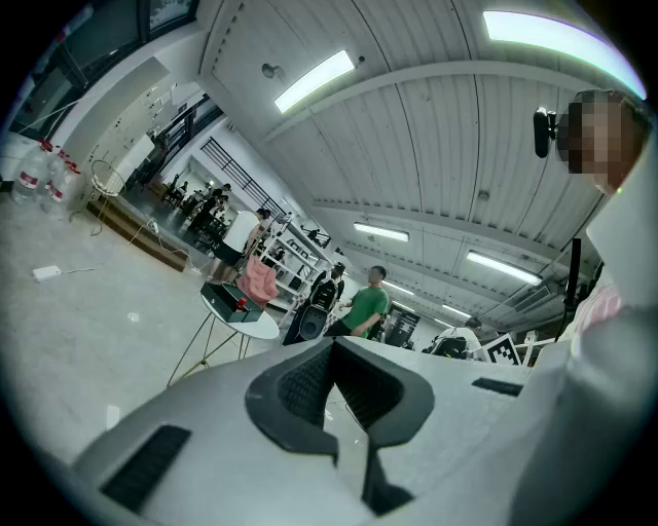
If I'm looking through this camera, how far away is the spot at pixel (x=472, y=264) in m? About 2.54 metres
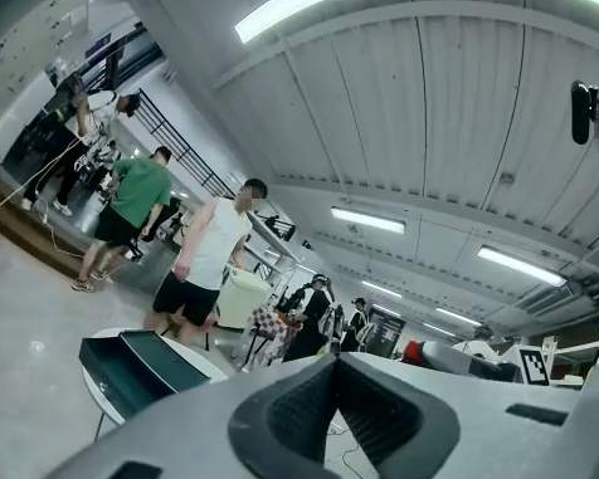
If I'm looking through this camera, how far away is the spot at pixel (x=497, y=313) in m? About 2.89 metres
